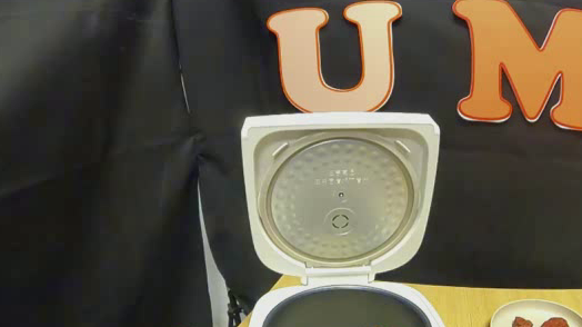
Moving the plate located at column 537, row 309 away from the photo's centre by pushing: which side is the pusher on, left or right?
left
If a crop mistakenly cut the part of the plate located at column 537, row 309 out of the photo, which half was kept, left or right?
left
